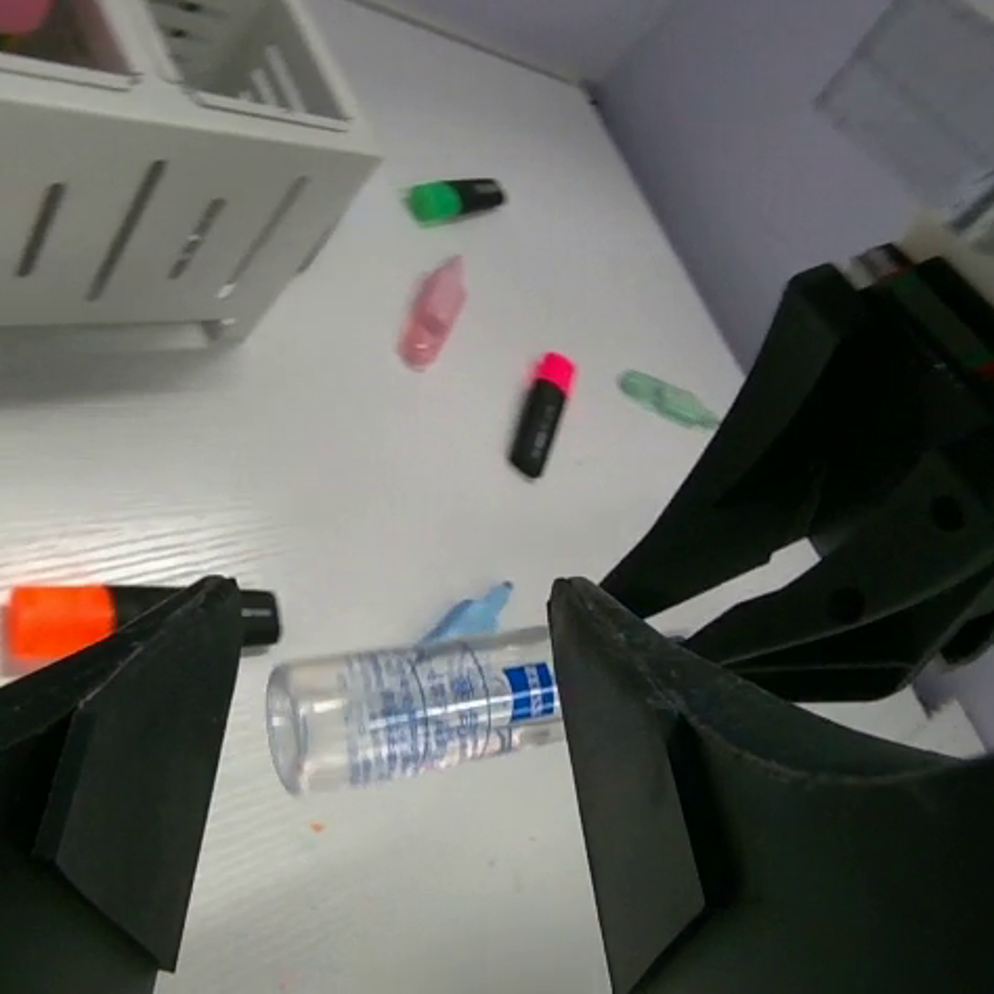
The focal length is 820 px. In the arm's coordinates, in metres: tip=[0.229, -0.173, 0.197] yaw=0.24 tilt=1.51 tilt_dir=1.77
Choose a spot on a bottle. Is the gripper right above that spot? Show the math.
Bottle: at (365, 720)
Where the gripper would land: (85, 815)
Gap right in the image ~ 0.028 m
Gap up in the image ~ -0.002 m
Image right, in the arm's axes = (cos(yaw), sin(yaw)) = (cos(0.24), sin(0.24)) = (0.971, 0.238)
Image up, in the arm's axes = (-sin(yaw), cos(yaw)) = (-0.238, 0.971)
Move = gap right * image right + gap up * image up = 0.028 * (0.971, 0.238) + (-0.002) * (-0.238, 0.971) = (0.028, 0.005) m
Goal = tip + move = (0.229, -0.173) + (0.028, 0.005) = (0.257, -0.168) m
Length of the move = sqrt(0.028**2 + 0.005**2) = 0.028 m
Lined up (within 0.02 m)? 0.028 >= 0.02, so no
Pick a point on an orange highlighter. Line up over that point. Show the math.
Orange highlighter: at (53, 621)
Where the gripper would land: (85, 815)
Gap right in the image ~ -0.029 m
Gap up in the image ~ 0.057 m
Image right, in the arm's axes = (cos(yaw), sin(yaw)) = (cos(0.24), sin(0.24)) = (0.971, 0.238)
Image up, in the arm's axes = (-sin(yaw), cos(yaw)) = (-0.238, 0.971)
Move = gap right * image right + gap up * image up = -0.029 * (0.971, 0.238) + 0.057 * (-0.238, 0.971) = (-0.042, 0.048) m
Goal = tip + move = (0.229, -0.173) + (-0.042, 0.048) = (0.187, -0.125) m
Length of the move = sqrt((-0.042)**2 + 0.048**2) = 0.064 m
Lined up to begin with (within 0.02 m)? 0.064 >= 0.02, so no
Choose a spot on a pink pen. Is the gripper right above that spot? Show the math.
Pink pen: at (441, 300)
Where the gripper would land: (85, 815)
Gap right in the image ~ 0.142 m
Gap up in the image ~ 0.327 m
Image right, in the arm's axes = (cos(yaw), sin(yaw)) = (cos(0.24), sin(0.24)) = (0.971, 0.238)
Image up, in the arm's axes = (-sin(yaw), cos(yaw)) = (-0.238, 0.971)
Move = gap right * image right + gap up * image up = 0.142 * (0.971, 0.238) + 0.327 * (-0.238, 0.971) = (0.060, 0.351) m
Goal = tip + move = (0.229, -0.173) + (0.060, 0.351) = (0.289, 0.178) m
Length of the move = sqrt(0.060**2 + 0.351**2) = 0.356 m
Lined up (within 0.02 m)? 0.356 >= 0.02, so no
